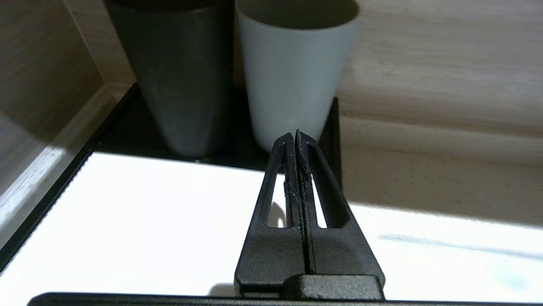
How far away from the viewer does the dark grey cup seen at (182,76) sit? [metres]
That's 0.170 metres.
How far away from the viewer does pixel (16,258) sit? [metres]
That's 0.170 metres.
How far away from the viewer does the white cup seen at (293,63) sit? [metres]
That's 0.180 metres.
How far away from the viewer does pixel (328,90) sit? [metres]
That's 0.205 metres.
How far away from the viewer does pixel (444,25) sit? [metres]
That's 0.226 metres.
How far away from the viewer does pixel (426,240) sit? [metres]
That's 0.259 metres.
